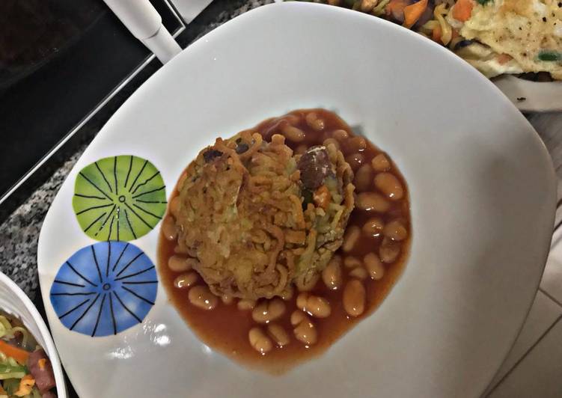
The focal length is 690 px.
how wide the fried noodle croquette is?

Just about 6.9 centimetres.

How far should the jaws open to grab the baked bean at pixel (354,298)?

I'd estimate 0.8 centimetres.

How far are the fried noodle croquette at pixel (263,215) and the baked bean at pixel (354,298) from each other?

roughly 4.8 centimetres

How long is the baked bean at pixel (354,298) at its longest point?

1.4 centimetres.

